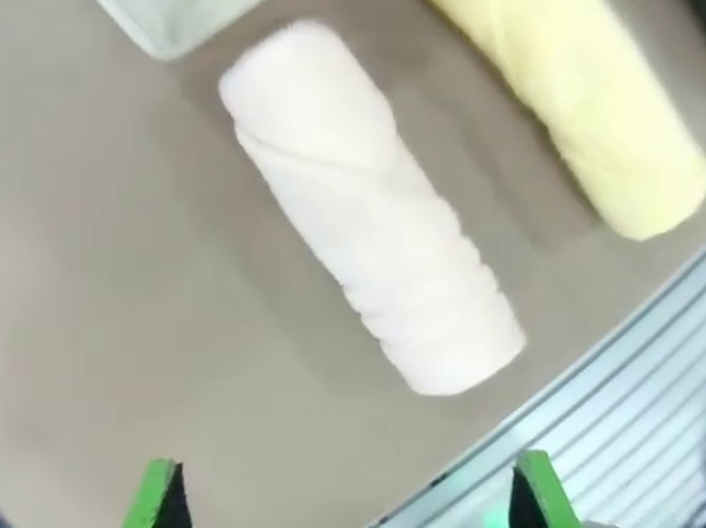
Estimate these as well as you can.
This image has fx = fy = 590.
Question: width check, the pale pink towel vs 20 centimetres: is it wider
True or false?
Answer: false

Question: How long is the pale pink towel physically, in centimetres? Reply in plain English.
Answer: It's about 21.3 centimetres long.

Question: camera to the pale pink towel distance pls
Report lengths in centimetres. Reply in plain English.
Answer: About 28.8 centimetres.

